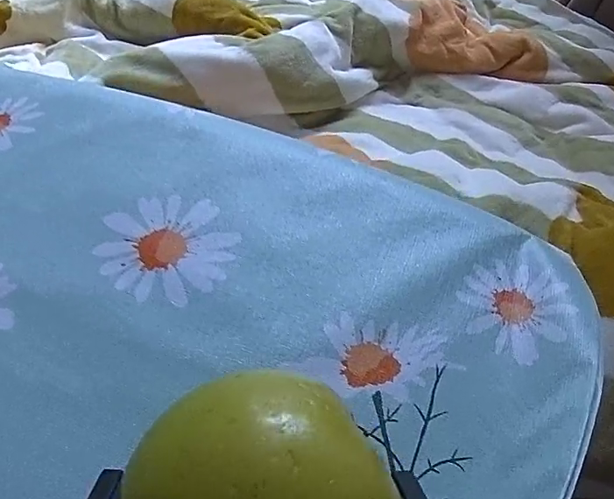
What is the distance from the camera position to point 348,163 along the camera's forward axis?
272 millimetres

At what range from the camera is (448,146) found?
569 millimetres

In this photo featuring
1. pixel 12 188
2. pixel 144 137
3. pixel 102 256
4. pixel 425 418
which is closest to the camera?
pixel 425 418

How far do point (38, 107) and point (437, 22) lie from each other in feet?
1.936

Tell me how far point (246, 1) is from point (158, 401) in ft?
2.432

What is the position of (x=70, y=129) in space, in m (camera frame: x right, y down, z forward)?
(-0.126, -0.070, 0.271)

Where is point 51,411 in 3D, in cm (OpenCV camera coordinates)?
(-9.2, 5.6, 17.1)

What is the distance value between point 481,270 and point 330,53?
436mm

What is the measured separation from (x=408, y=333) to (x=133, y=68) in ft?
1.361

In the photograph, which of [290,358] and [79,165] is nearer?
[290,358]

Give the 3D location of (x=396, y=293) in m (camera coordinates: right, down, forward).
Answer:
(0.037, 0.018, 0.221)

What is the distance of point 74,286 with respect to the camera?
20.7cm

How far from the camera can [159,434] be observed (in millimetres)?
93

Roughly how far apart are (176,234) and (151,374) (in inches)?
2.66

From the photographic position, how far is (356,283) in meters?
0.223

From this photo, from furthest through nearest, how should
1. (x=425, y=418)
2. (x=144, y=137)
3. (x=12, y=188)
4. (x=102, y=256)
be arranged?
(x=144, y=137)
(x=12, y=188)
(x=102, y=256)
(x=425, y=418)

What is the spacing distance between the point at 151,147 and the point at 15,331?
118 mm

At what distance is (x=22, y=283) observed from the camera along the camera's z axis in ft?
0.672

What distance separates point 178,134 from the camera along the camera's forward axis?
272 millimetres

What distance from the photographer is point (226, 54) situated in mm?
518

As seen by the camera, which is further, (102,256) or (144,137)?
(144,137)

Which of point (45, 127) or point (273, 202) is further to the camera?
point (45, 127)

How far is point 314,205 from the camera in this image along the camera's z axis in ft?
0.815
